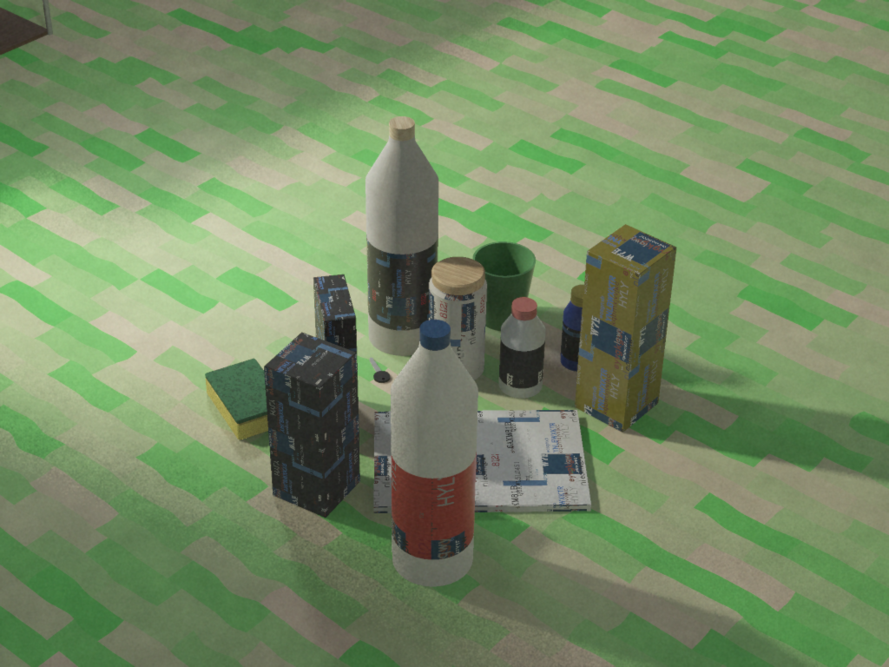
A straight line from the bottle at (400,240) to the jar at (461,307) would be 0.4 ft long.
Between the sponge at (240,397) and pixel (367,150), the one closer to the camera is the sponge at (240,397).
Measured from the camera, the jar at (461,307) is 6.3 ft away.
